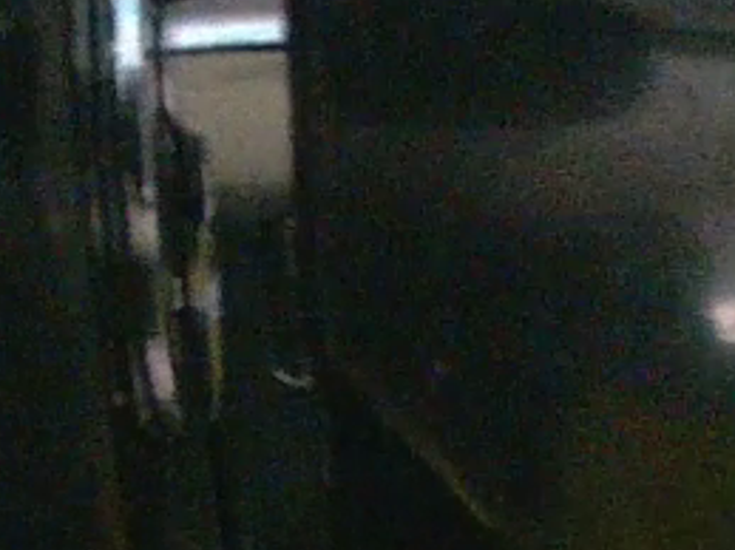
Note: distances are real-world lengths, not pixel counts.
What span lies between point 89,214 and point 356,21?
13mm

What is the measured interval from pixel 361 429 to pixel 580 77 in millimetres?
18

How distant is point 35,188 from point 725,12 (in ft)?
0.090

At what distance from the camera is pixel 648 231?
0.045 metres

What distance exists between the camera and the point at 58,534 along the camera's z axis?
0.147 ft

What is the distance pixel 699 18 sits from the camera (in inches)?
1.74

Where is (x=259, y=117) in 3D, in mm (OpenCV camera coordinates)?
(-5, -8, 57)

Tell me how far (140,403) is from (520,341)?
0.017 metres

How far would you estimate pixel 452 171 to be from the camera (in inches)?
1.77

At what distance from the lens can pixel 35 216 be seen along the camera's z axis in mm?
42

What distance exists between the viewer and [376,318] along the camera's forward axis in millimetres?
46

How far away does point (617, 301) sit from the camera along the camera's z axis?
4.6cm

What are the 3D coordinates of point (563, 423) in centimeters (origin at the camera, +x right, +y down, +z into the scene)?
(0.8, 0.6, 4.8)

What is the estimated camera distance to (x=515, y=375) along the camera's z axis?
0.047 m
